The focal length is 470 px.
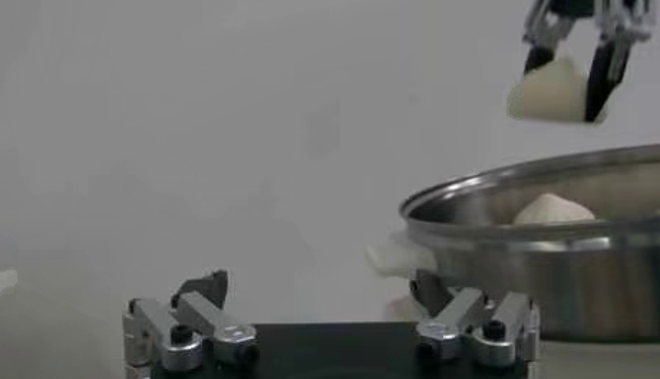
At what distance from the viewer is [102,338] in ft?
2.332

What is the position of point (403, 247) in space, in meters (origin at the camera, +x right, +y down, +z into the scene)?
(0.059, 0.046, 0.389)

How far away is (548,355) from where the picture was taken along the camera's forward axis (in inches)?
12.46

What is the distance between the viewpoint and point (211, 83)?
2.216ft

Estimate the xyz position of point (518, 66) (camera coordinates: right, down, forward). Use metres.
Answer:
(0.275, -0.180, 0.700)

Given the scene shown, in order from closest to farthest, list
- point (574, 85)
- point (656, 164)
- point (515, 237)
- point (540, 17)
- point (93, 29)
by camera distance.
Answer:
point (515, 237), point (574, 85), point (540, 17), point (656, 164), point (93, 29)

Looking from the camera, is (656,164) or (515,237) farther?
(656,164)

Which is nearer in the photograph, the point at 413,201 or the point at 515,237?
the point at 515,237

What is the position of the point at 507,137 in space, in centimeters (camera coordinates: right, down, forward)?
(26.0, -7.8, 71.1)

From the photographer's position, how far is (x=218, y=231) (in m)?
0.702

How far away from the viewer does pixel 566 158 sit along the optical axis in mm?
530

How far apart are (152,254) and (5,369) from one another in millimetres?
299

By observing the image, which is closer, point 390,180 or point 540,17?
point 540,17

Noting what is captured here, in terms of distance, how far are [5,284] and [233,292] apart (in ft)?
0.985

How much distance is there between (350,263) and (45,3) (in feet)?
1.944

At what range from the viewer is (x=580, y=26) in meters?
0.701

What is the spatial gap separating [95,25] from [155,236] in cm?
32.3

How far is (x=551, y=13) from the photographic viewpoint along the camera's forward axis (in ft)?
1.377

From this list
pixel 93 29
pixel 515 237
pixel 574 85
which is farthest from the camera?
pixel 93 29

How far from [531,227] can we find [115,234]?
1.961ft

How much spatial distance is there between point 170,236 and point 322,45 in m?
0.362

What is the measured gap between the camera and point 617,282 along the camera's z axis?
0.286 meters

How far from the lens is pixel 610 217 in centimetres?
49.7
